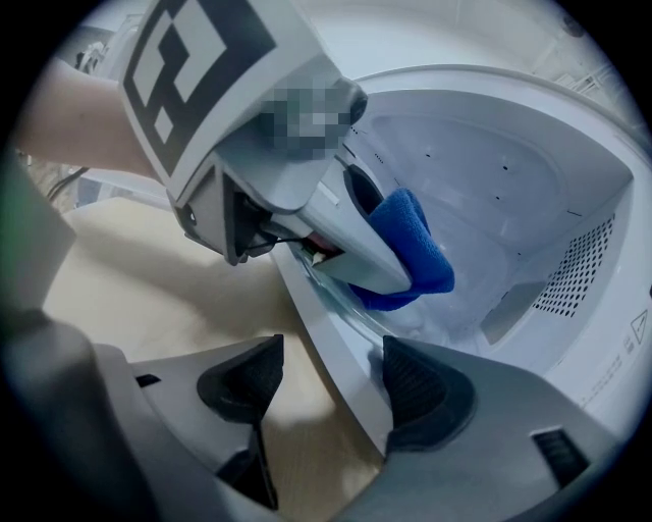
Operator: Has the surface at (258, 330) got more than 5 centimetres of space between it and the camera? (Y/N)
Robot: Y
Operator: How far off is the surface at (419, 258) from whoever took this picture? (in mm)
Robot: approx. 105 millimetres
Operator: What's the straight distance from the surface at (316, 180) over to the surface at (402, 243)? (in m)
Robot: approx. 0.074 metres
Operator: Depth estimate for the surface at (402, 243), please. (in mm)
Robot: approx. 105 millimetres
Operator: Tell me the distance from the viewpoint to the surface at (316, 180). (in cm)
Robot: approx. 7.1 centimetres
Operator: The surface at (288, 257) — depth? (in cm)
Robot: approx. 15.9 centimetres
